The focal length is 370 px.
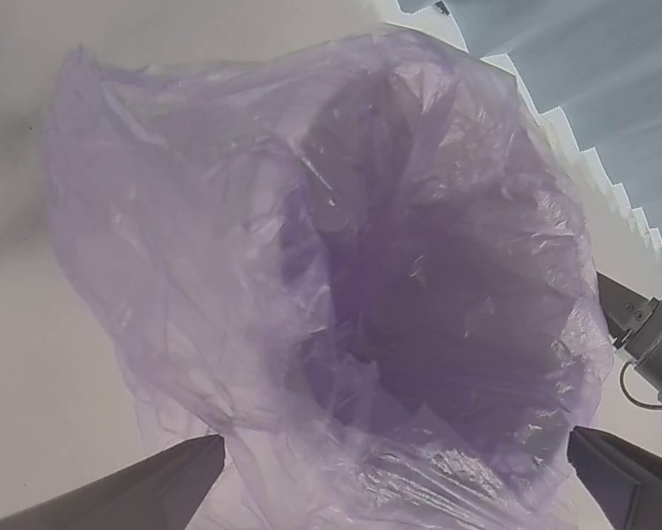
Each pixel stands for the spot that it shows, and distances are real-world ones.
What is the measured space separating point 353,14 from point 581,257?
491 millimetres

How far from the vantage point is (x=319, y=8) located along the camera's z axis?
0.46 metres

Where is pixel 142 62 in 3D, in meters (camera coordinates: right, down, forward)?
(-0.193, -0.197, 0.327)

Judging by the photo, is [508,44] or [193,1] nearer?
[193,1]

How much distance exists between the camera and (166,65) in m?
0.34

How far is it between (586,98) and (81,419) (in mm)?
991

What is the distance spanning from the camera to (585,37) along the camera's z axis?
503 mm

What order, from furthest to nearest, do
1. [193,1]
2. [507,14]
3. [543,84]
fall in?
[543,84] > [507,14] > [193,1]

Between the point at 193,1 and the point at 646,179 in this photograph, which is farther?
the point at 646,179

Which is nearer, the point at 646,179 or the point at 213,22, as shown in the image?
the point at 213,22

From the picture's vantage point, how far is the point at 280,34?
0.42 m

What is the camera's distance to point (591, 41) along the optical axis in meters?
0.50

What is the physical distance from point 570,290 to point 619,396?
85.0cm

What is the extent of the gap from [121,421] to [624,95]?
984 mm

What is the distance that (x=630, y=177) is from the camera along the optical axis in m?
0.83

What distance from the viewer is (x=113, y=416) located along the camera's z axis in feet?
0.87

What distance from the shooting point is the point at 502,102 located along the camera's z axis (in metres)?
0.18

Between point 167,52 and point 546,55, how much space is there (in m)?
0.65

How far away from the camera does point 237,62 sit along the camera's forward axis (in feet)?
1.25

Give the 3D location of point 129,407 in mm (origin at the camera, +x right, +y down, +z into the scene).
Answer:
(-162, 112, 273)

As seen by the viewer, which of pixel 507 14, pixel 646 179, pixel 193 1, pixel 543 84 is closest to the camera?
pixel 193 1

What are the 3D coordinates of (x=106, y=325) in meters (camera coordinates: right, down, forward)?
(-0.180, 0.048, 0.277)

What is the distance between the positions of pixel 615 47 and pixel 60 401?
0.89 metres
